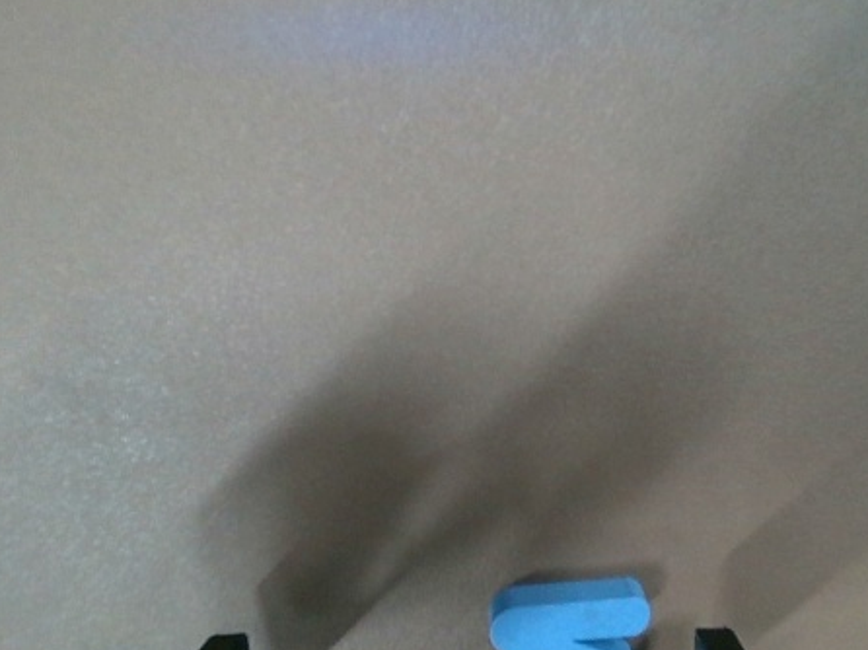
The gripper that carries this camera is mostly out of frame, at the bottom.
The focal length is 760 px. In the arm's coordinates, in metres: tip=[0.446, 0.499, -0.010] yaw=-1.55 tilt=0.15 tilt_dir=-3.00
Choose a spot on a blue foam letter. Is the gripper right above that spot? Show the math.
Blue foam letter: at (565, 631)
Going straight down, the gripper lands at: (474, 641)
Gap right in the picture ~ 0.019 m
Gap up in the picture ~ 0.011 m
Picture right, in the arm's axes = (cos(yaw), sin(yaw)) = (cos(-1.55), sin(-1.55)) = (0.021, -1.000)
Picture up, in the arm's axes = (-sin(yaw), cos(yaw)) = (1.000, 0.021)
Move = gap right * picture right + gap up * picture up = 0.019 * (0.021, -1.000) + 0.011 * (1.000, 0.021) = (0.011, -0.019) m
New position = tip + move = (0.446, 0.499) + (0.011, -0.019) = (0.457, 0.480) m
Length of the move = sqrt(0.011**2 + (-0.019)**2) = 0.022 m
Lined up (within 0.02 m)? 0.022 >= 0.02, so no
